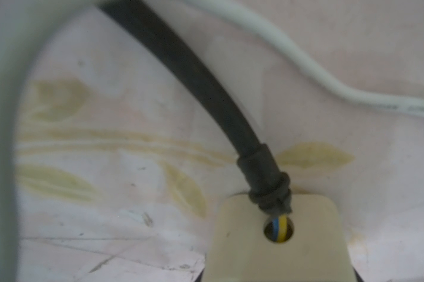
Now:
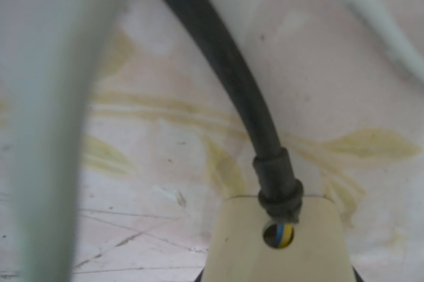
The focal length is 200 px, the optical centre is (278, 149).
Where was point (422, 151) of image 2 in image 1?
[355, 158]
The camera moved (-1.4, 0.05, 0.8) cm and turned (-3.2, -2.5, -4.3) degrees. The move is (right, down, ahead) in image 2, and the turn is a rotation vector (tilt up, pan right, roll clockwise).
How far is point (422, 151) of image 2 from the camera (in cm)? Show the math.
Same point in image 1: (355, 158)
Lens distortion: small
Corrected for the turn = (355, 158) rotated by (3.2, 2.5, 4.3) degrees = (365, 153)
Disparity in x = 365 - 422 = -57 px
Pixels from centre = 365 - 278 = 87 px
Depth = (focal length · move right - pixels from centre · move ahead) / disparity = (200 · (-1.4) - 87 · 0.8) / (-57) = (-280 - 69.6) / (-57) = -349.6 / (-57) = 6.1 cm
